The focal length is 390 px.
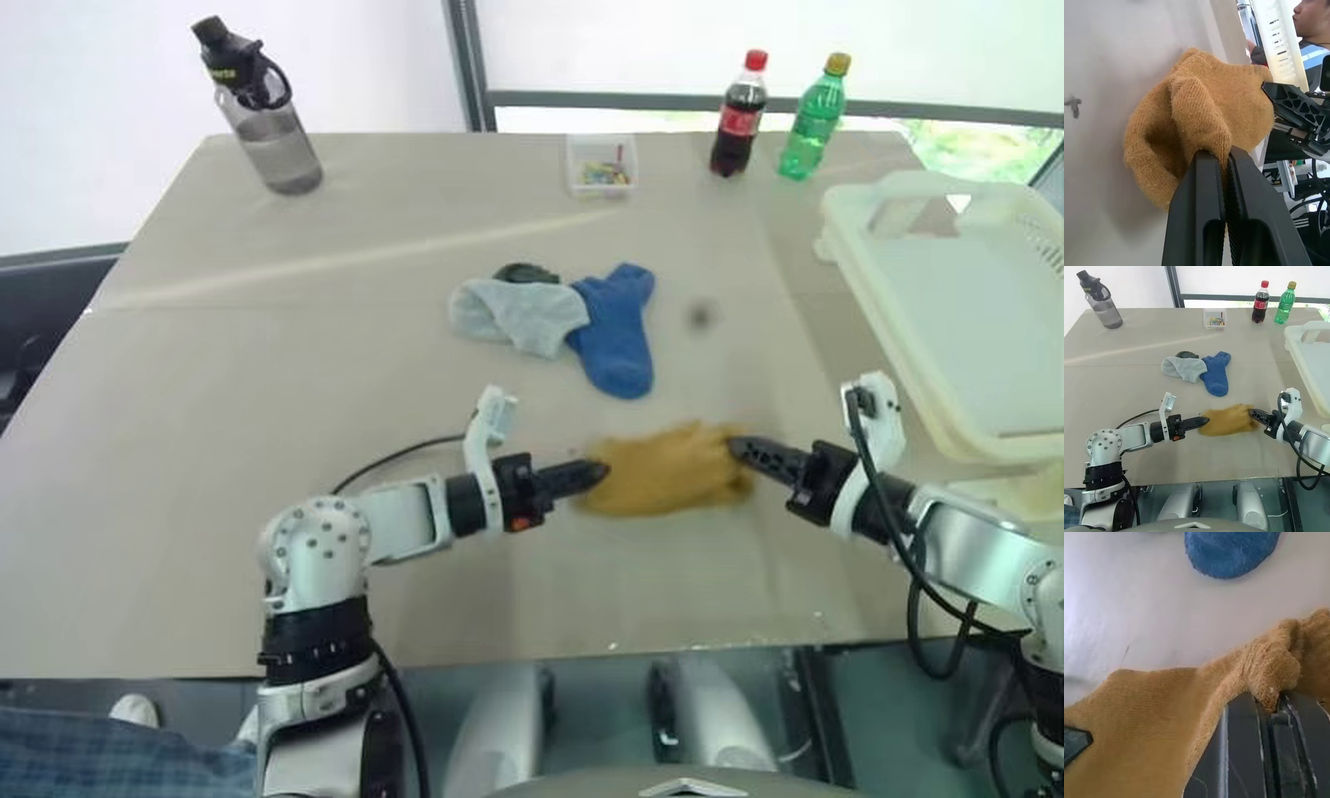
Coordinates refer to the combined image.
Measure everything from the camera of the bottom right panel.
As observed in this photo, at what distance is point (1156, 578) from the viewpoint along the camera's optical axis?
28.2 centimetres

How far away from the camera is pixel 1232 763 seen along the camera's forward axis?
65 mm

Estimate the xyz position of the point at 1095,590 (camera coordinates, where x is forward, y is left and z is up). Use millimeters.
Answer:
(351, 89, 67)

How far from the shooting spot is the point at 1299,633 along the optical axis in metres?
0.132

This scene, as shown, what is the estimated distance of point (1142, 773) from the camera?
0.558ft

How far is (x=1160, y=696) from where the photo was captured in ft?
0.573

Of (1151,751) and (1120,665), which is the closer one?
(1151,751)

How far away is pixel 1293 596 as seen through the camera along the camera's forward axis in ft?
0.602

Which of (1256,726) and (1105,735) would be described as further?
(1105,735)

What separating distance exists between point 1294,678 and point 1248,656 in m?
0.021

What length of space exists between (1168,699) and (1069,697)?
17.4 centimetres

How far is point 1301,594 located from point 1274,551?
1.43 inches

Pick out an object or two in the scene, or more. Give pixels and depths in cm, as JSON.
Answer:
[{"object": "fabric", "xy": [1272, 674], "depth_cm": 9.7}]

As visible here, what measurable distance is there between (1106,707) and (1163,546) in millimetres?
156

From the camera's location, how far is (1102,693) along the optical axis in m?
0.181

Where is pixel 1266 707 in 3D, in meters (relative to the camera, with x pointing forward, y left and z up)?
(0.090, -0.017, -0.010)

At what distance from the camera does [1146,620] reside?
27.4 cm

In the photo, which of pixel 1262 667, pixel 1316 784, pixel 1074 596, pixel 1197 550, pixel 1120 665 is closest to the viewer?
pixel 1316 784
